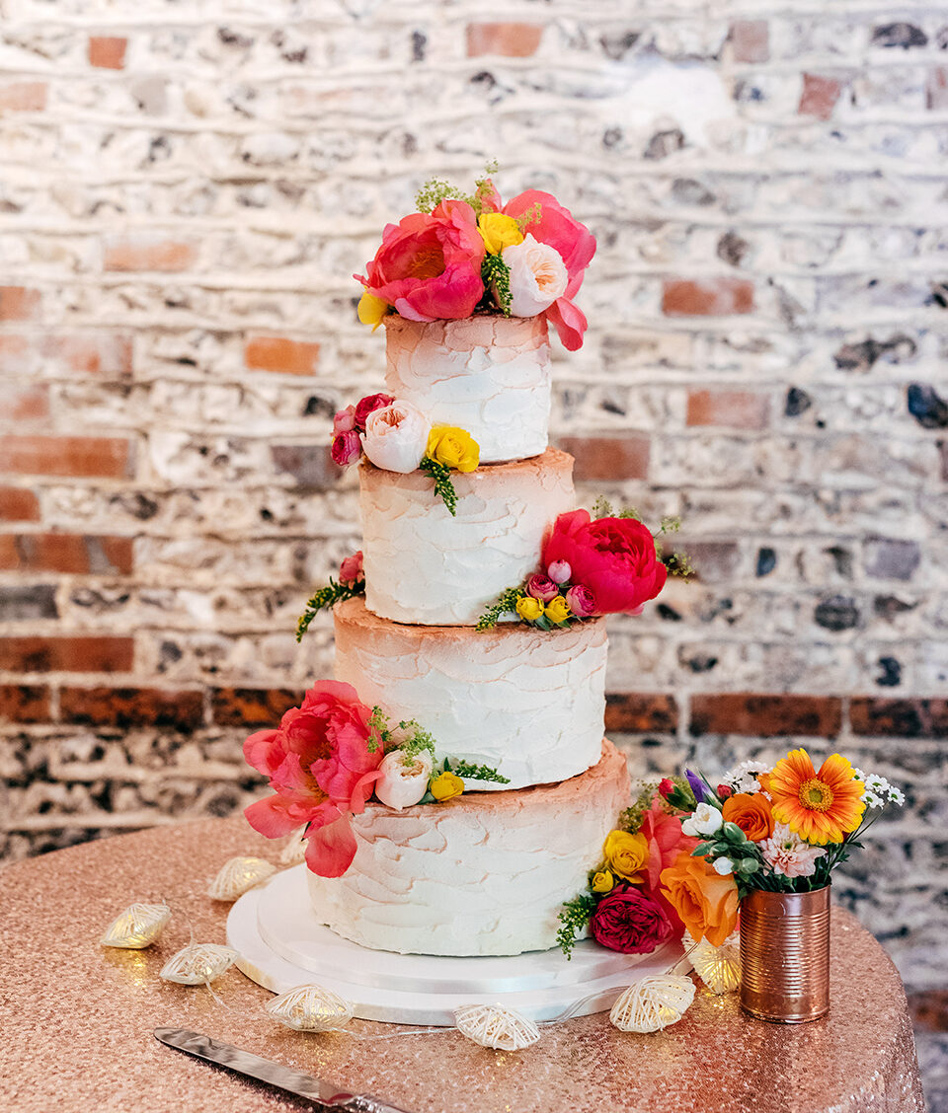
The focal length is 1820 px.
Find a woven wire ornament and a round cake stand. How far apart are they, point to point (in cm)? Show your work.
Woven wire ornament: pixel (653, 1002), depth ≈ 156.0 cm
Round cake stand: pixel (421, 979), depth ≈ 161.3 cm
Offset in the image plane ≈ 20.1 cm
Depth offset = 161.3 - 156.0 = 5.3 cm
Distance = √(offset in the image plane² + depth offset²) = √(20.1² + 5.3²) = 20.8 cm
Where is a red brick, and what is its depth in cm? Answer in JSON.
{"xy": [765, 714], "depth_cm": 241.7}
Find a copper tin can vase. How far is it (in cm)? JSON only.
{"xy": [785, 955], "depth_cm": 157.9}
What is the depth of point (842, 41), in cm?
231.7
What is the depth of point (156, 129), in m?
2.370
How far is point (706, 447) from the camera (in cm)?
239.2
